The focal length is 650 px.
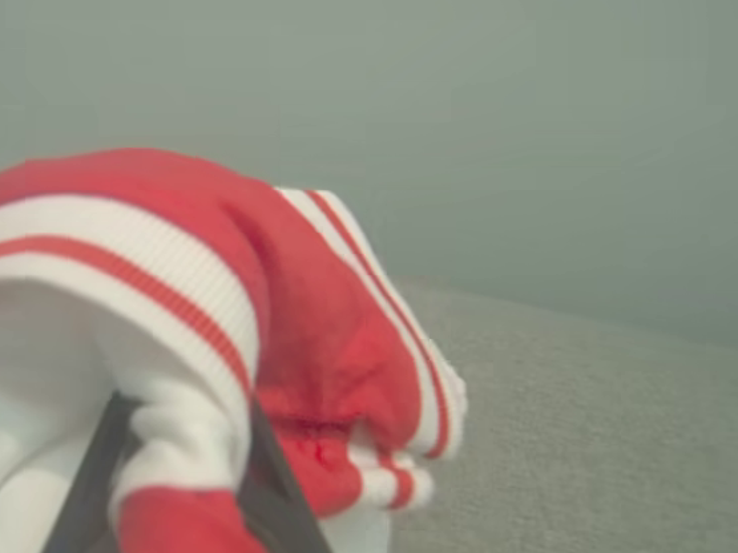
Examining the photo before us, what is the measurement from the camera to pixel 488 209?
2.089 ft

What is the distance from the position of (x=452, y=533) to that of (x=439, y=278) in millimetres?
458

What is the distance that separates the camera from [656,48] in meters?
0.57

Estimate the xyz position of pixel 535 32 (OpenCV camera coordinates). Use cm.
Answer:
(12.0, -18.3, 56.7)

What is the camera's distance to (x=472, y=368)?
1.014 ft

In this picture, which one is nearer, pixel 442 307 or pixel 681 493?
pixel 681 493

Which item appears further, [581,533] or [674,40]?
[674,40]

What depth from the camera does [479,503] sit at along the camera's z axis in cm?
23.2

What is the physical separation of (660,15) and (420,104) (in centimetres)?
17.5

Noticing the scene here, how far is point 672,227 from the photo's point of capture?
640mm

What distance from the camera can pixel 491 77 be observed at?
58.3 cm

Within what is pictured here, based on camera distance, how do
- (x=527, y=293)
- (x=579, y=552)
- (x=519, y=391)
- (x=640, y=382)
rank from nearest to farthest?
(x=579, y=552) < (x=519, y=391) < (x=640, y=382) < (x=527, y=293)

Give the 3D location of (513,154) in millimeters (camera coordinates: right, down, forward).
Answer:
(116, -100, 613)

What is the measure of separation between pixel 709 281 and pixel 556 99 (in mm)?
221

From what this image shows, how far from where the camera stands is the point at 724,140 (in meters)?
0.60

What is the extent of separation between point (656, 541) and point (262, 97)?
473 mm

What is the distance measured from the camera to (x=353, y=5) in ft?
1.83
